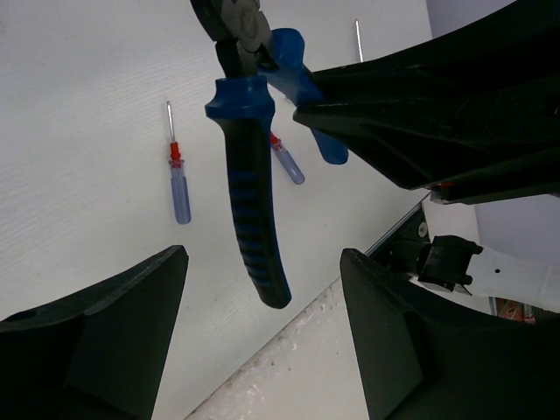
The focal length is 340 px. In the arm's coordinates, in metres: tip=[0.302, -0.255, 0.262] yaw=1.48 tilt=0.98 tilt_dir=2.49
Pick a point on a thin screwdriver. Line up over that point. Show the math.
Thin screwdriver: pixel (281, 152)
Going straight down, the gripper lands at: (264, 254)
Offset right in the image ≈ 0.186 m
Offset up in the image ≈ 0.067 m
Image right, in the arm's axes = (cos(yaw), sin(yaw)) = (cos(1.48), sin(1.48)) = (0.091, 0.996)
Image up, in the arm's axes = (-sin(yaw), cos(yaw)) = (-0.996, 0.091)
Move = offset right × image right + offset up × image up = 0.186 × (0.091, 0.996) + 0.067 × (-0.996, 0.091) = (-0.050, 0.191) m
Goal = tip + move = (0.302, -0.255) + (-0.050, 0.191) = (0.252, -0.064) m
Length of the move = √((-0.050)² + 0.191²) = 0.197 m
Lined up already (within 0.02 m)? 0.197 ≥ 0.02, so no
